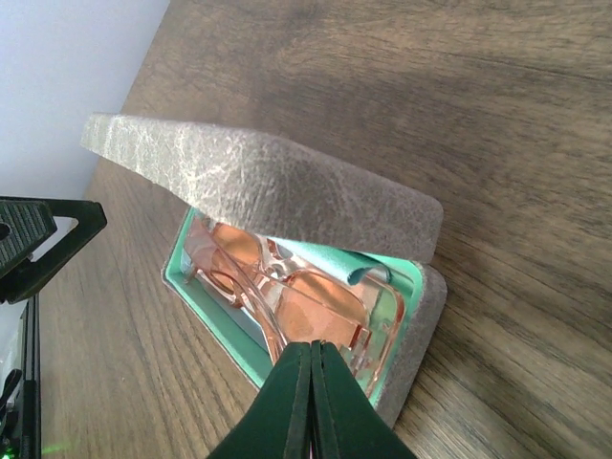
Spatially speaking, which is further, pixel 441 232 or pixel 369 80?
pixel 369 80

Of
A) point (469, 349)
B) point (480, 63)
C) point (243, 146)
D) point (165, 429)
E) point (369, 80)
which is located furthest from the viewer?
point (165, 429)

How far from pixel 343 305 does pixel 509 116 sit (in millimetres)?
81

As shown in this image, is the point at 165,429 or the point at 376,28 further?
the point at 165,429

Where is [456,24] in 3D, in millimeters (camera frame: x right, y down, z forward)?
(58, -78, 141)

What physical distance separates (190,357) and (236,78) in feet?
0.621

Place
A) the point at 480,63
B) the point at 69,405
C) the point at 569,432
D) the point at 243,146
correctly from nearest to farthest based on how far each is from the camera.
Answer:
the point at 243,146, the point at 569,432, the point at 480,63, the point at 69,405

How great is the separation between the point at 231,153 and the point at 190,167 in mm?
15

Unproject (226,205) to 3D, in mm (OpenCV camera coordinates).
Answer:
(-13, -4, 64)

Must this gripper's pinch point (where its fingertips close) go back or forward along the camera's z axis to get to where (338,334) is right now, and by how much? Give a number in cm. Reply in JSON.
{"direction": "forward", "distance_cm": 3.3}

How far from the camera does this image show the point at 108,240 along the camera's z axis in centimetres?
37.4

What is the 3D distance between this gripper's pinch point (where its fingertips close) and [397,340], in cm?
2.7

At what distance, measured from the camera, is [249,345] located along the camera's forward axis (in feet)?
0.521

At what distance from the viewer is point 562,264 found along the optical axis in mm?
95

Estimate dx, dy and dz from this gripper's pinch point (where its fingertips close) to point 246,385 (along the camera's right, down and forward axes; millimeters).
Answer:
(-28, 36, 73)

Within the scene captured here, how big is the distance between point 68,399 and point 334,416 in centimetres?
36.2

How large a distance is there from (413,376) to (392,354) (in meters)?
0.013

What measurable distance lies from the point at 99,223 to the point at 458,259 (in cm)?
19.5

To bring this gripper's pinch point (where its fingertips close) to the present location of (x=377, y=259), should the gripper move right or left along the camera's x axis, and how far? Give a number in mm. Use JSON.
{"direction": "right", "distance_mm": 22}

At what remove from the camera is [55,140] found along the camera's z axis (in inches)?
20.31

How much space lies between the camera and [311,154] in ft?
0.226

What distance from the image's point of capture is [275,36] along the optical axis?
9.51 inches

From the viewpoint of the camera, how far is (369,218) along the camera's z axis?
78 mm

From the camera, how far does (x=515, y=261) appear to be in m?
0.103

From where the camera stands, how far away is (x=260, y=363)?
148 millimetres

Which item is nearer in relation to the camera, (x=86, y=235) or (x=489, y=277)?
(x=489, y=277)

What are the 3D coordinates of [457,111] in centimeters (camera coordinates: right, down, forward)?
(5.4, -4.1, 13.0)
